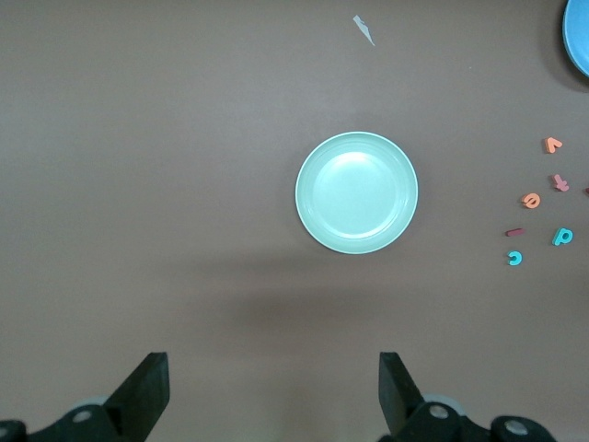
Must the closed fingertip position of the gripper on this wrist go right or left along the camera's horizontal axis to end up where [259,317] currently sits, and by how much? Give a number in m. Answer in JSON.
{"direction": "left", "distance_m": 0.056}

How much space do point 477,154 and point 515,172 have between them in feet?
0.244

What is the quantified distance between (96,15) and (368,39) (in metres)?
0.431

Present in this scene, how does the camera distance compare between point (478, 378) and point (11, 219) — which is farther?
point (478, 378)

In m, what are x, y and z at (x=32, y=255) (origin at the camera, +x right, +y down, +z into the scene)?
(-0.459, 0.053, 0.613)

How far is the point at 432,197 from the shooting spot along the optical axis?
0.600 meters

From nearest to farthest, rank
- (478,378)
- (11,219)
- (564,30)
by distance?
1. (564,30)
2. (11,219)
3. (478,378)

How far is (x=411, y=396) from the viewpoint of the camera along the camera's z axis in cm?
11.5

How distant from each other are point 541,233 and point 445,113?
26.7 cm

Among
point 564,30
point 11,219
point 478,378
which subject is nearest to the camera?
point 564,30

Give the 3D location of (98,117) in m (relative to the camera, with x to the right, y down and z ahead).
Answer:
(-0.325, -0.176, 0.579)

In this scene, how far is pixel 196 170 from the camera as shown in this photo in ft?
1.944

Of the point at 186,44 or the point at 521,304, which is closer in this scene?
the point at 186,44

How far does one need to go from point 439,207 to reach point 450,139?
114mm

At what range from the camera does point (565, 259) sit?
2.023ft

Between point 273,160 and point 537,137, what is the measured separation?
44.0cm

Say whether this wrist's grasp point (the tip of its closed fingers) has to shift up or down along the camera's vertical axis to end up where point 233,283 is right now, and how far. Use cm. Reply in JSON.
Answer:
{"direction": "down", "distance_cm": 3.9}

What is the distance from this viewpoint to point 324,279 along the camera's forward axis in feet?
2.035

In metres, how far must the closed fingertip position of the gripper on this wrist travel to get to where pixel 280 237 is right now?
0.448

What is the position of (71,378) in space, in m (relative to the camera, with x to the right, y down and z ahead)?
(-0.414, 0.280, 0.646)

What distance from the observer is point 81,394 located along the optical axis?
65.1 centimetres

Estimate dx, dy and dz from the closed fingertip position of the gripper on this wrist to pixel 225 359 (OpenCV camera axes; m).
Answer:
(-0.119, 0.180, 0.477)

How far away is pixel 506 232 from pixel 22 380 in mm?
904

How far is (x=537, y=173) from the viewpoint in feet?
1.951

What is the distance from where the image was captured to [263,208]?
1.976ft

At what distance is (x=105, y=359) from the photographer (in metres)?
0.641

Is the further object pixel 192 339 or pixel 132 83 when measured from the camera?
pixel 192 339
